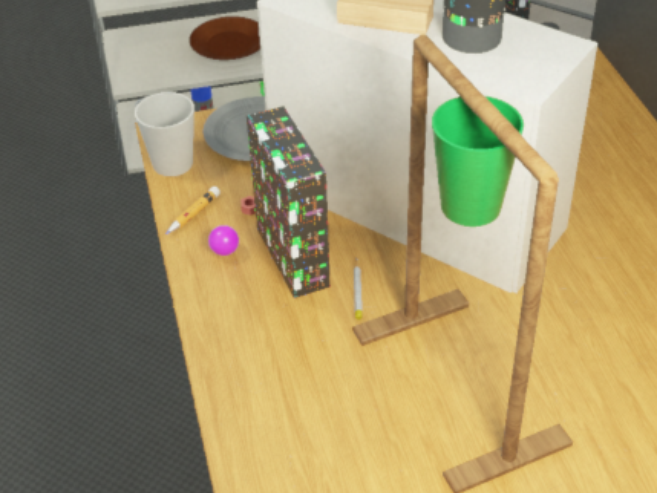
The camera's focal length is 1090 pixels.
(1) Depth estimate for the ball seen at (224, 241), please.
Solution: 5.0 feet
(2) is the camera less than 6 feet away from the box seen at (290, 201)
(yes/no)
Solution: yes
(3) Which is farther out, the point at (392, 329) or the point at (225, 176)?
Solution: the point at (225, 176)
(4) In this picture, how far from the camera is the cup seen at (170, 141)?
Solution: 5.4 feet
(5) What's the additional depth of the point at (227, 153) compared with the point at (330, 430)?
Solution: 1.2 feet
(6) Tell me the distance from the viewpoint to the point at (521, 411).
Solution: 4.0 feet
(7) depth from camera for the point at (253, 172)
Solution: 5.0 feet
